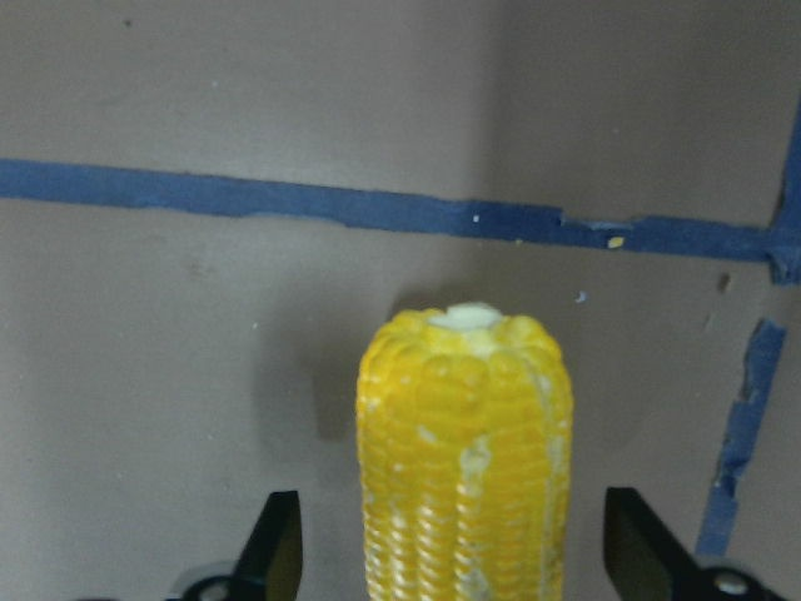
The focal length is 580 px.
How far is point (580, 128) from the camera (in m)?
0.144
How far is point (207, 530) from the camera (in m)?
0.178
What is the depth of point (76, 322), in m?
0.158
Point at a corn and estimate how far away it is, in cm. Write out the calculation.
Pixel: (466, 397)
Edges: (358, 452), (570, 452)
Size in the image = 570 - 358 = 212 px
Real size: about 4.7 cm
Depth = focal length * real size / size in the image = 580 * 4.7 / 212 = 12.9 cm
